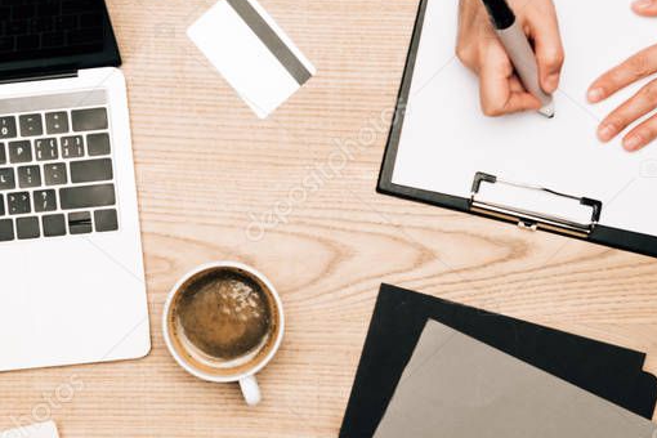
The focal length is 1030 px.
Please report the distance between the lens and the white credit card.
(1) 30.2 inches (2) 16.7 inches (3) 9.2 inches
Answer:
1
Depth of the black pen from the viewer?
(1) 27.4 inches (2) 50.2 inches
Answer:
1
The black folder at (488,330) is how far from the camera?
(1) 60.7 inches (2) 30.1 inches
Answer:
2
Camera distance of the surface at (32,133)?
(1) 29.5 inches (2) 63.8 inches
Answer:
1
If I'm looking through this camera, how far away is the white coffee cup?
(1) 29.2 inches (2) 47.3 inches
Answer:
1
Can you tell how far the surface at (369,298) is from the camera?
(1) 30.2 inches (2) 51.9 inches (3) 89.0 inches
Answer:
1
